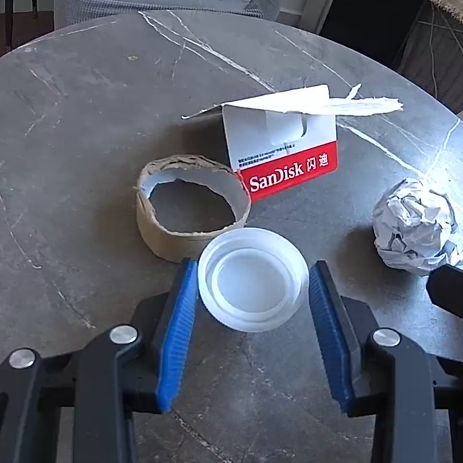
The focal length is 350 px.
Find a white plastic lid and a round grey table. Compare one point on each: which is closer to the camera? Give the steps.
White plastic lid: at (253, 288), depth ≈ 12.5 cm
Round grey table: at (27, 156), depth ≈ 15.5 cm
Compare the depths: 12.5 < 15.5
Answer: white plastic lid
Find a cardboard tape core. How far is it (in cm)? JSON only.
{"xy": [191, 205], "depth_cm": 16.5}
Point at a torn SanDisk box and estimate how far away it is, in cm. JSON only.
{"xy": [285, 150], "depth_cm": 18.3}
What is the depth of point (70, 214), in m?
0.142
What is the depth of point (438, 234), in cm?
14.5
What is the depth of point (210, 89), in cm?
23.2
